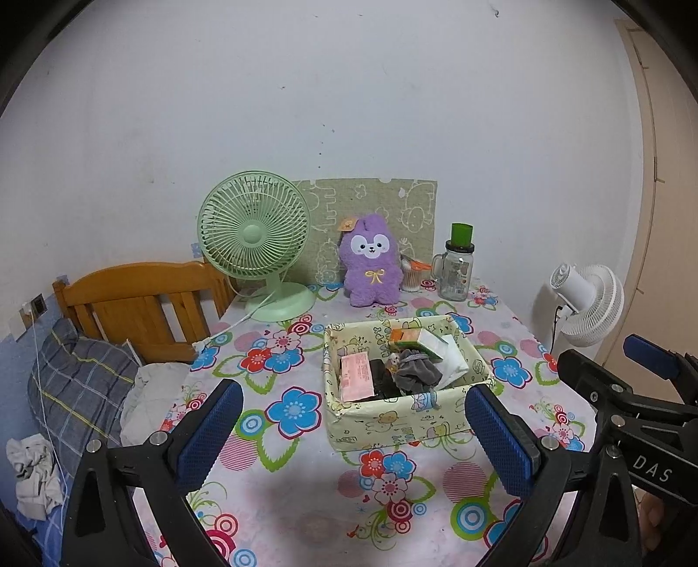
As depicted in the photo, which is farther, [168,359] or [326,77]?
[168,359]

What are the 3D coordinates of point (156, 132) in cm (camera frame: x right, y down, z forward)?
(-54.6, -48.2, 47.8)

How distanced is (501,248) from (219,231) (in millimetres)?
763

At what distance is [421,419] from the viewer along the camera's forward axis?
0.276 meters

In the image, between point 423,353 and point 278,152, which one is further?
point 278,152

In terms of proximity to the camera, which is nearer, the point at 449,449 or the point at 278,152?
the point at 449,449

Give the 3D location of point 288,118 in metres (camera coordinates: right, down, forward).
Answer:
(-0.156, -0.456, 0.527)

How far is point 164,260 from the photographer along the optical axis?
2.175 ft

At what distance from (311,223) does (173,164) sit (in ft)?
1.451

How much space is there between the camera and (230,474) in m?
0.265

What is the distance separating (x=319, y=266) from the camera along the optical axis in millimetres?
726

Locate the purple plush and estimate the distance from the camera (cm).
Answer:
[372,262], 60.6 cm

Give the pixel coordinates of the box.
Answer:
(393, 423)

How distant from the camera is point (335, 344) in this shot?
391mm

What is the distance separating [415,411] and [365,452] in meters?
0.097

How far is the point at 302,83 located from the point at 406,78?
26.0cm

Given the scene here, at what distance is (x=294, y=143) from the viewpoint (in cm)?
56.3

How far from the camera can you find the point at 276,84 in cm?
47.6

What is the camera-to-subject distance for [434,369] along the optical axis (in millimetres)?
321
